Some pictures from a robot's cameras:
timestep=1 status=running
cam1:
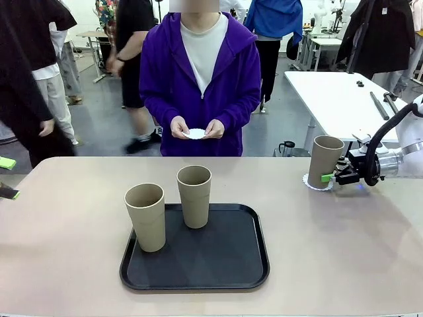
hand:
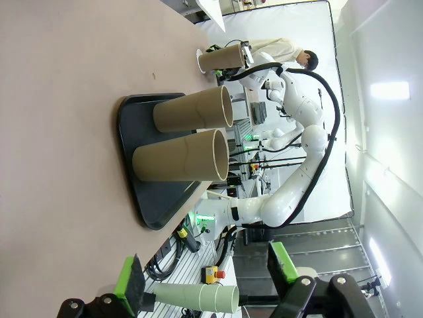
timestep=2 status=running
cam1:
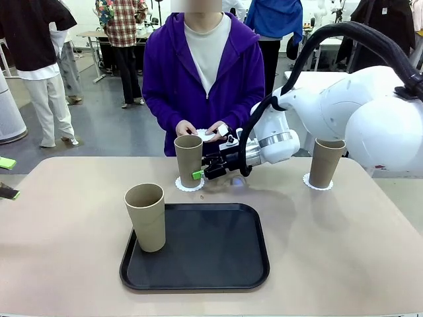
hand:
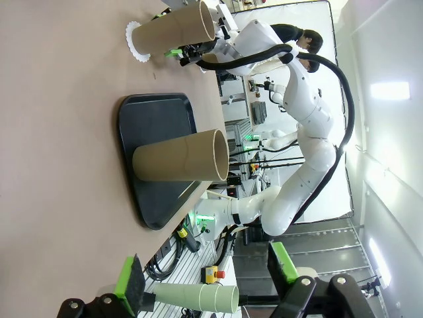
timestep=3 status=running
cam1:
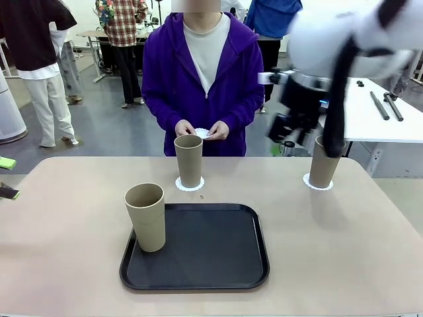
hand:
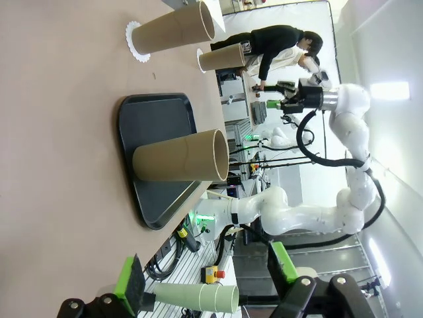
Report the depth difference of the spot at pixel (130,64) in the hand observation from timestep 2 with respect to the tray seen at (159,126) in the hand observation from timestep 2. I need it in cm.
-8.7 centimeters.
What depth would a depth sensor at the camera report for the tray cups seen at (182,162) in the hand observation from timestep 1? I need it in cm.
37.6 centimeters.
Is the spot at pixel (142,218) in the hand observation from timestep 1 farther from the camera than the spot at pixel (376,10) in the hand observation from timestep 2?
Nope.
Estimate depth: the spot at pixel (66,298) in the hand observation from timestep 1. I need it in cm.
23.9 centimeters.
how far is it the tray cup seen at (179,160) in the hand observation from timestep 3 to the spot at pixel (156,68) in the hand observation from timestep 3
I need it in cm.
27.1 centimeters.
